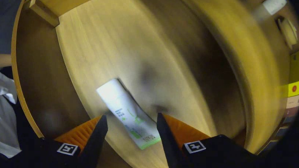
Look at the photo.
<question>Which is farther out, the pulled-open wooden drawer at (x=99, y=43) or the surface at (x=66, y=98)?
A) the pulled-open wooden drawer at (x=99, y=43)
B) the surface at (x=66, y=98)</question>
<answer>A)</answer>
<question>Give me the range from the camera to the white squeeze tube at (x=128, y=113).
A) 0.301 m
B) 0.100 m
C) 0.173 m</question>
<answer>C)</answer>
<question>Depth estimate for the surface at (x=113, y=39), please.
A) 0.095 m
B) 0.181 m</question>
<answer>B)</answer>
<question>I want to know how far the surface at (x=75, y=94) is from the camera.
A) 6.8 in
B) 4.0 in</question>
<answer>A)</answer>
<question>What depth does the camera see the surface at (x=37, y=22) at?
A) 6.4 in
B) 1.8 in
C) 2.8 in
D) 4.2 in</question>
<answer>D)</answer>
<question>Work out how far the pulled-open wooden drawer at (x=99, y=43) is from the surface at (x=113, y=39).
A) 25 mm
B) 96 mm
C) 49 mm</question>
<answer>A)</answer>
